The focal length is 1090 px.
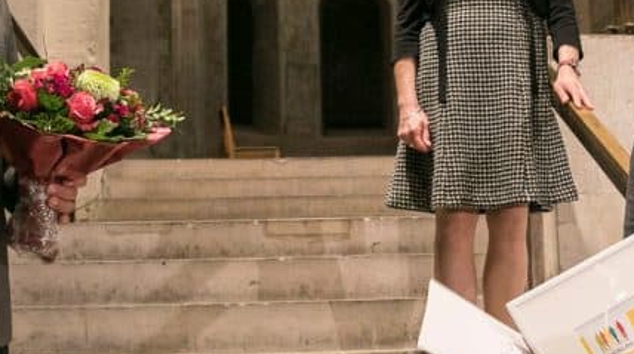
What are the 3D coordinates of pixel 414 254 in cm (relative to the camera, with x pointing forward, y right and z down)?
(465, 41, 33)

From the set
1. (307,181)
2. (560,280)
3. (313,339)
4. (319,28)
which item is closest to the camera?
(560,280)

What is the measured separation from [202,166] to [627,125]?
10.5 ft

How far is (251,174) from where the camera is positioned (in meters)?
6.34

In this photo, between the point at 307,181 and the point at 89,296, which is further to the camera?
the point at 307,181

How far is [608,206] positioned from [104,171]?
306 centimetres

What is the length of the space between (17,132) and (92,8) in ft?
13.3

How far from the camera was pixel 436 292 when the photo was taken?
1406mm

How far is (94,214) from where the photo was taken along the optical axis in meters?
5.85

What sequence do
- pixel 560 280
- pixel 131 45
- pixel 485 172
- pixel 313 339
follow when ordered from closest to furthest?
pixel 560 280
pixel 485 172
pixel 313 339
pixel 131 45

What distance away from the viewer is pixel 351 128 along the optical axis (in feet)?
60.3

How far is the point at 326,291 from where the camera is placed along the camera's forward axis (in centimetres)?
449

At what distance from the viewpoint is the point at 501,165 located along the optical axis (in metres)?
3.37

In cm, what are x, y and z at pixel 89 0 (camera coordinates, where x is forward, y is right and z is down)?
(580, -120, -93)

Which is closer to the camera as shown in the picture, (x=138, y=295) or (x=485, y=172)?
(x=485, y=172)

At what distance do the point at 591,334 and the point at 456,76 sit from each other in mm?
2173

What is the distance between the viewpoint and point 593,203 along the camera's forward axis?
12.6 ft

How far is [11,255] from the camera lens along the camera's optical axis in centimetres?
484

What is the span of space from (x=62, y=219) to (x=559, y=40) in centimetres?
186

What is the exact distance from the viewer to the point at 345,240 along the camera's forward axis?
4861 mm

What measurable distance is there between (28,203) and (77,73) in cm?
27

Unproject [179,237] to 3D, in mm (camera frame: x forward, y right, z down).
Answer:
(4850, -606, 269)

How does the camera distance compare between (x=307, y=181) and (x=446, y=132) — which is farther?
(x=307, y=181)
